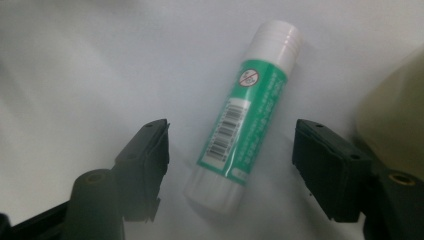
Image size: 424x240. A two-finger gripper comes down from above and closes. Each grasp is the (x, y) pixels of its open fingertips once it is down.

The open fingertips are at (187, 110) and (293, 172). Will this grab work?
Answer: Yes

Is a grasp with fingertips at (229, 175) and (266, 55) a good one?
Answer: No

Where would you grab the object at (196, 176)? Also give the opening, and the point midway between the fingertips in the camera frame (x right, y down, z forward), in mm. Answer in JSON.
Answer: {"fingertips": [[207, 101], [290, 133]], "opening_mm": 47, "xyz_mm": [19, -2, 115]}

